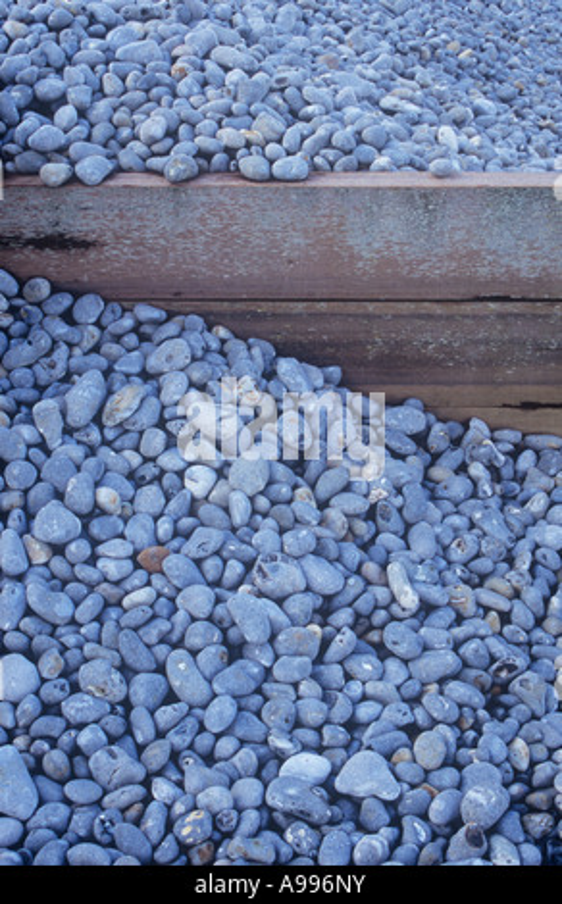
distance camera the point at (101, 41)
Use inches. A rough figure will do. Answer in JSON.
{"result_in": 86}
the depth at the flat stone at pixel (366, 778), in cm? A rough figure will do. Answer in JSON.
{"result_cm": 165}
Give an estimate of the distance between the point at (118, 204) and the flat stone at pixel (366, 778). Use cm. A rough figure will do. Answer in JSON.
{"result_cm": 98}
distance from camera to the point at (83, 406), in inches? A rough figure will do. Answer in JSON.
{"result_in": 76}
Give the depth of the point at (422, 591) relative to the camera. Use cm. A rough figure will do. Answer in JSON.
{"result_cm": 189}
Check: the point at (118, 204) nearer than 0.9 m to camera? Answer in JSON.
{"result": false}
